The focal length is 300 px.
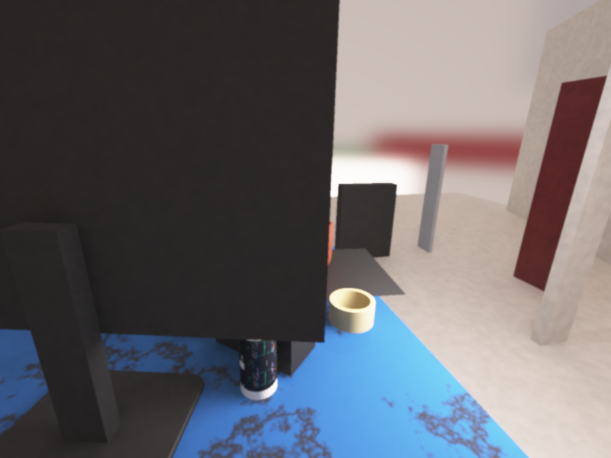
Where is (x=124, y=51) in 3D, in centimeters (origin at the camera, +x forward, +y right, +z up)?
(25.5, -15.6, 15.3)

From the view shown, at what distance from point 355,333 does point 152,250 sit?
0.420 m

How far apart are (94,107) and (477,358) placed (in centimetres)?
182.9

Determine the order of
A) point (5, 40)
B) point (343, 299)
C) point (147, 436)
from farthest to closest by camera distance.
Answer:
point (343, 299)
point (147, 436)
point (5, 40)

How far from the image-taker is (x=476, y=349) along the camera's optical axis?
62.43 inches

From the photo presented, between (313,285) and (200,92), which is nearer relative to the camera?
(200,92)

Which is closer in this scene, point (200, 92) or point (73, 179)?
point (200, 92)

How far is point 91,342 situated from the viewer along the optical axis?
328 mm

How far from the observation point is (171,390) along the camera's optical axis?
43.5cm

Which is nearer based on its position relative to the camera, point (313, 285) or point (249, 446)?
point (313, 285)

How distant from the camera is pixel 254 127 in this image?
269 millimetres

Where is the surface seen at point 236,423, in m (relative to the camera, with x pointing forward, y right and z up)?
(0.398, -0.093, -0.261)

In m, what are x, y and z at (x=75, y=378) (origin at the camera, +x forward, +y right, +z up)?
(0.331, -0.258, -0.168)

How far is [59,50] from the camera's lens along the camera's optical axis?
256mm

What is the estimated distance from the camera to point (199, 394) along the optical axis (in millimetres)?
432

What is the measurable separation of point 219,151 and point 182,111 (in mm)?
47

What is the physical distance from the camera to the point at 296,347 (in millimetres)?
476

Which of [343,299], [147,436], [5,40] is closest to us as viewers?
[5,40]

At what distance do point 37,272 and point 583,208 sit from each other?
191.7 cm

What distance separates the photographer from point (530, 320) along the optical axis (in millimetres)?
1858

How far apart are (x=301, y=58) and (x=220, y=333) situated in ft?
0.962

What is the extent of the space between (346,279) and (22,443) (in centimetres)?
64.7

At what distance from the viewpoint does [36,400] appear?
426 millimetres
